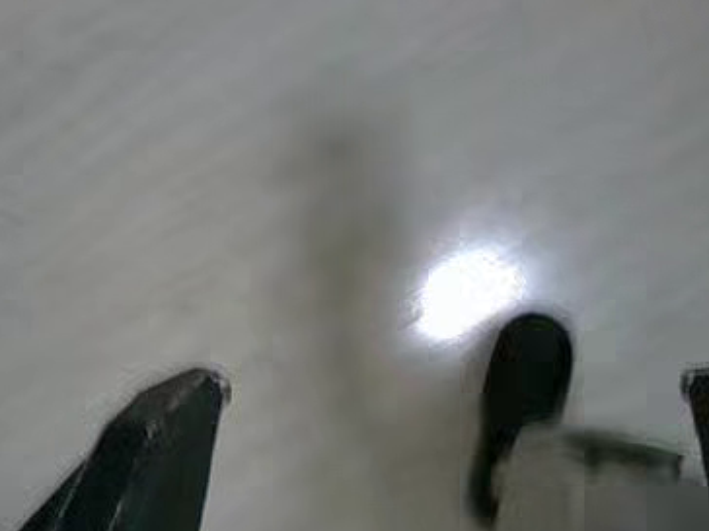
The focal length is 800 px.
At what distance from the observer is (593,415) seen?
0.61 metres

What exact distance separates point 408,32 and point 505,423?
33.4 cm

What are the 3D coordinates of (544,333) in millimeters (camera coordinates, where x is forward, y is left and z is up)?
(570, -139, -50)

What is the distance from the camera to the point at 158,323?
67.1 centimetres

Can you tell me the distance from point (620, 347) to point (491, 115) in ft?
0.71

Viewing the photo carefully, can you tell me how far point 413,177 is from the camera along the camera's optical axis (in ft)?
2.13

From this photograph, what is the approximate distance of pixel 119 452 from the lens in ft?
0.28

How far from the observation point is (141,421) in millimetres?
92

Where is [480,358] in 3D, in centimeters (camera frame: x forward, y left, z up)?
(62.6, -10.0, -7.5)

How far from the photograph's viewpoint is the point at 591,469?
0.32 meters

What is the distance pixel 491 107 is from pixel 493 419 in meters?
0.25

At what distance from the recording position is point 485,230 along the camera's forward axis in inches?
25.01

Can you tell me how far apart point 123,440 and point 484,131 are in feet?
1.92

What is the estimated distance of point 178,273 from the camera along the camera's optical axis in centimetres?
67.0
